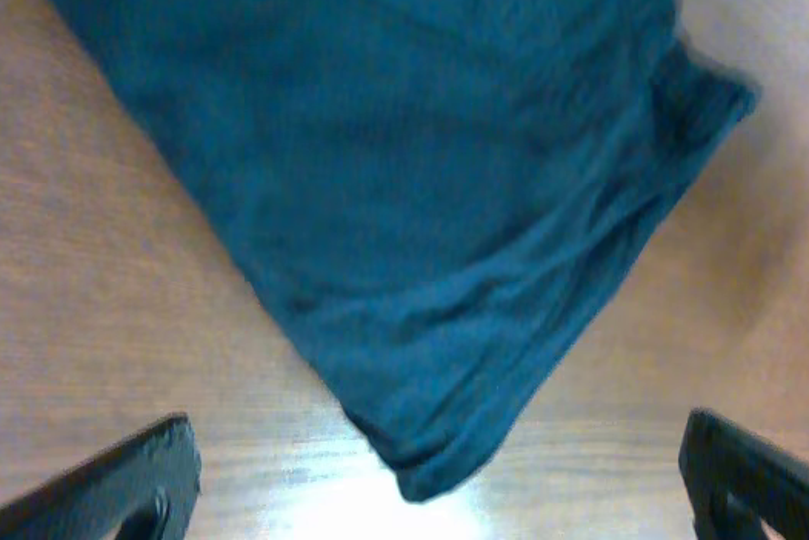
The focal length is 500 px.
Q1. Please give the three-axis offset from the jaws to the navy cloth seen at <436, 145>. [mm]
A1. left 2 mm, up 21 mm and forward 156 mm

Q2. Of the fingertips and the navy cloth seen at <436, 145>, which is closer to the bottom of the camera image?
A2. the fingertips

